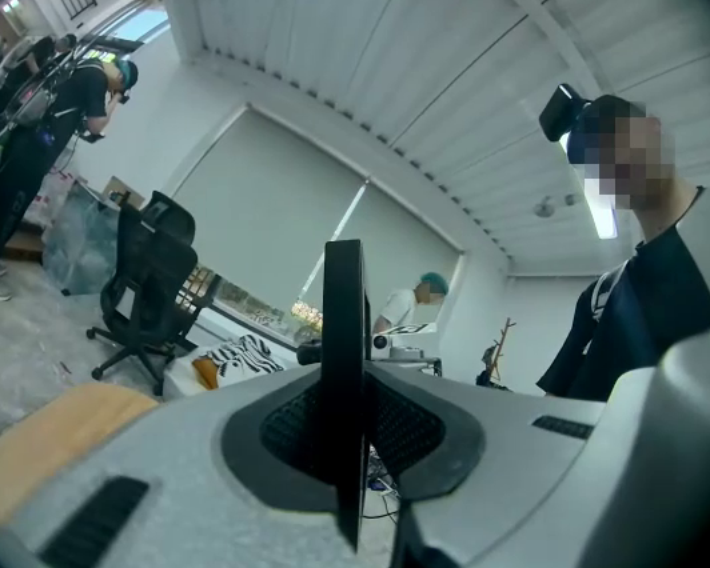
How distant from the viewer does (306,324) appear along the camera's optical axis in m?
2.113

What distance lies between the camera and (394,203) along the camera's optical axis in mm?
2354

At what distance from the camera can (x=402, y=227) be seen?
2.409 m

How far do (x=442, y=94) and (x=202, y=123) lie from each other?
2346mm

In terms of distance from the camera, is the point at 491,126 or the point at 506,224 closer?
the point at 491,126

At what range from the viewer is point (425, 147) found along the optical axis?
177.8cm

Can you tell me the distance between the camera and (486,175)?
1.722 m

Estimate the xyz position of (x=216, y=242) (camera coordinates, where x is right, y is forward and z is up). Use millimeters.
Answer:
(-1382, 1725, 399)

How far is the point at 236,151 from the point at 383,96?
163.1 centimetres

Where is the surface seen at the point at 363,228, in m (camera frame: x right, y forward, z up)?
(0.105, 2.248, 0.634)

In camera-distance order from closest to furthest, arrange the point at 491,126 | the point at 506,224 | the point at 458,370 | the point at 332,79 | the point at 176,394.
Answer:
the point at 176,394, the point at 491,126, the point at 332,79, the point at 506,224, the point at 458,370

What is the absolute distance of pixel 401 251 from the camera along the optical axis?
2421mm

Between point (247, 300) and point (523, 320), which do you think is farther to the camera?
point (523, 320)

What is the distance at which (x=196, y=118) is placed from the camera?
52.66 inches

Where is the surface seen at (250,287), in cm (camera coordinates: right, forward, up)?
(-105.0, 187.7, -5.0)

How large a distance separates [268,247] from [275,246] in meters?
0.070

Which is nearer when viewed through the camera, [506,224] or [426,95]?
[426,95]

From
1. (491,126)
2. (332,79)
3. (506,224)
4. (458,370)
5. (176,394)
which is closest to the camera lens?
(176,394)

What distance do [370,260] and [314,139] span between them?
5.054ft

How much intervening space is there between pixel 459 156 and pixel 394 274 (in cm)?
147.9

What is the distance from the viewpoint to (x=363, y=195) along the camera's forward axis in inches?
87.53

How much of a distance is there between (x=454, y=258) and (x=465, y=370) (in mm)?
1612

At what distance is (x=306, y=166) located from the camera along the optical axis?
6.483 ft
